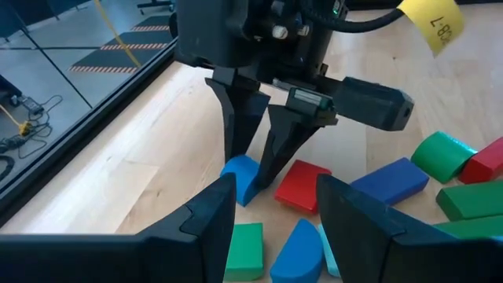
### Counting items across the picture from one side, which side, left or right, should you count from for the green block at x=441, y=156 to be counted after the blue half-round block at x=241, y=165?
Left

### If a bug swapped left and right in a detector, which object would it wrongly call the left one, the blue half-round block at x=241, y=165 or the green block at x=441, y=156?
The green block

